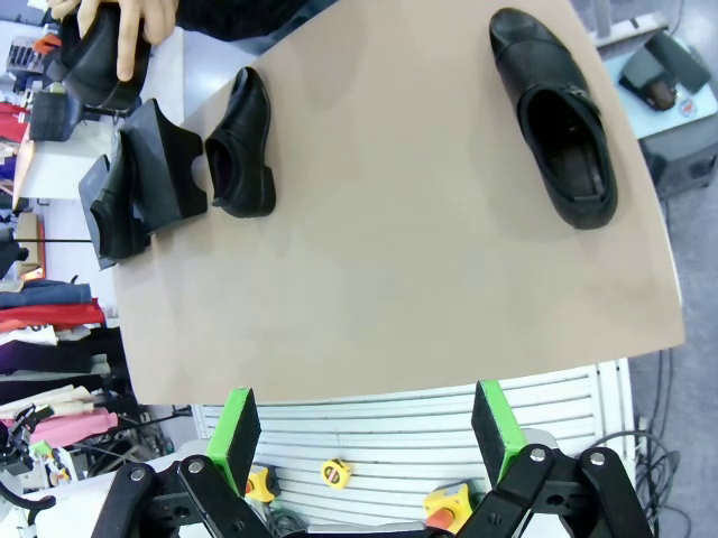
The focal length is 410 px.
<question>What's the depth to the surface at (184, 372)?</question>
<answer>81.2 cm</answer>
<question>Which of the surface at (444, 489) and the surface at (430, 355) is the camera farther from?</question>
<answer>The surface at (444, 489)</answer>
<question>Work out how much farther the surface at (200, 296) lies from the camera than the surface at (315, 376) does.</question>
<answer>16.1 cm</answer>
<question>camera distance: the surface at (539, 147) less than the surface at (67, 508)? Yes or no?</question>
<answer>Yes</answer>
